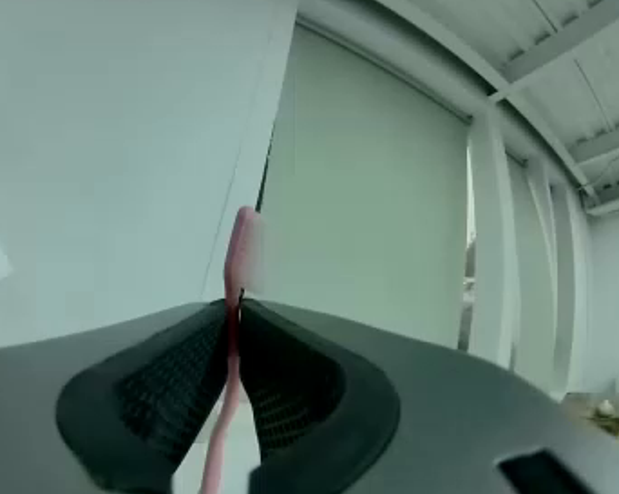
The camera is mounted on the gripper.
the spot at pixel x=232, y=95 distance from viewpoint - 80.6 cm
the spot at pixel x=40, y=152 distance from viewpoint - 48.8 cm
the spot at pixel x=409, y=9 distance from viewpoint - 119.8 cm
the spot at pixel x=352, y=111 distance from viewpoint - 132.4 cm
the spot at pixel x=303, y=133 distance from viewpoint - 115.2 cm
